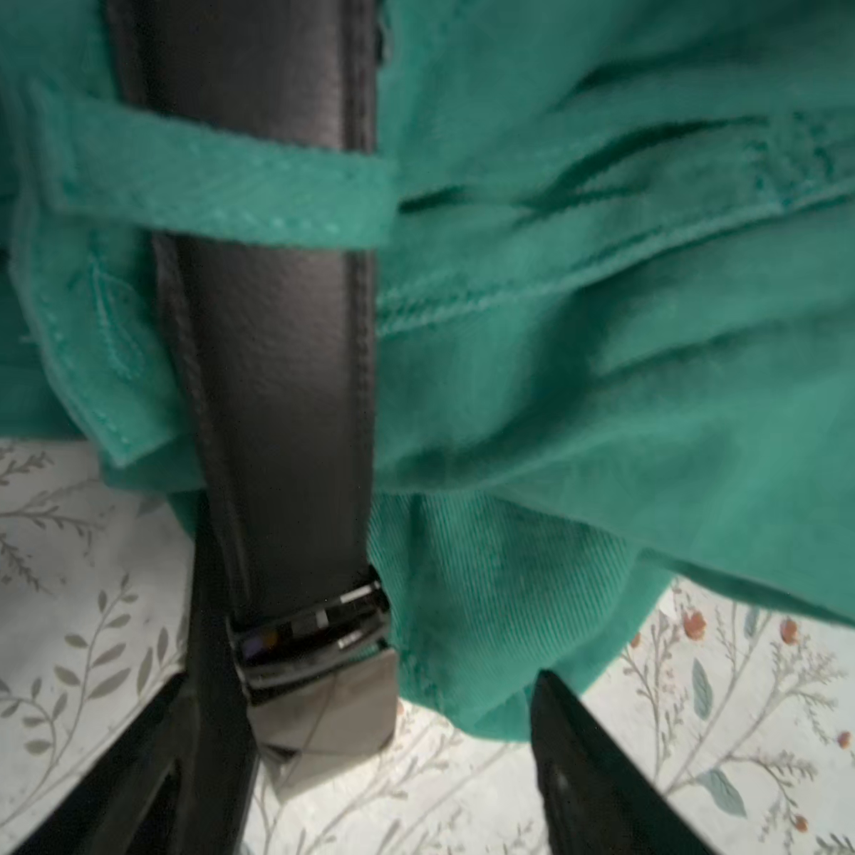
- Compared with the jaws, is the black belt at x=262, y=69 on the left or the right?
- Left
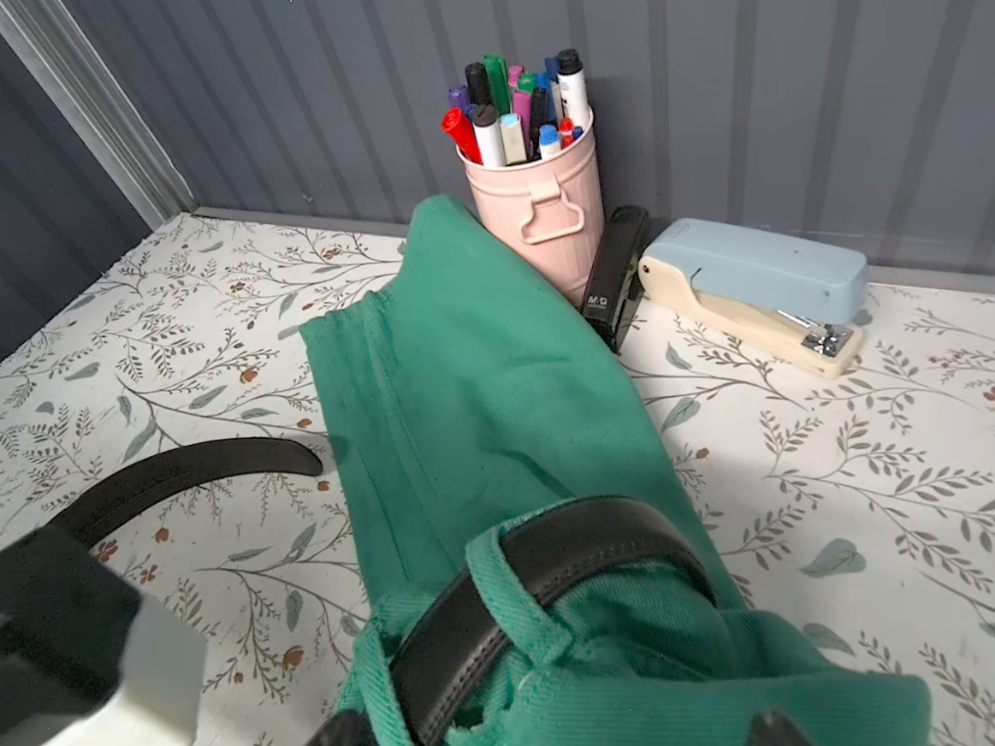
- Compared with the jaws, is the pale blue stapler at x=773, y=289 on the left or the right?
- Right
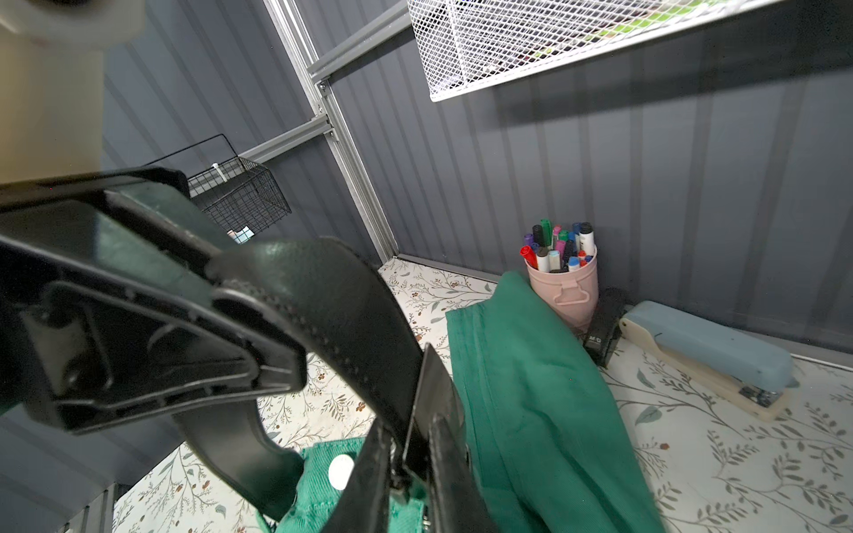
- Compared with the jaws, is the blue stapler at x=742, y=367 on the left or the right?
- Right
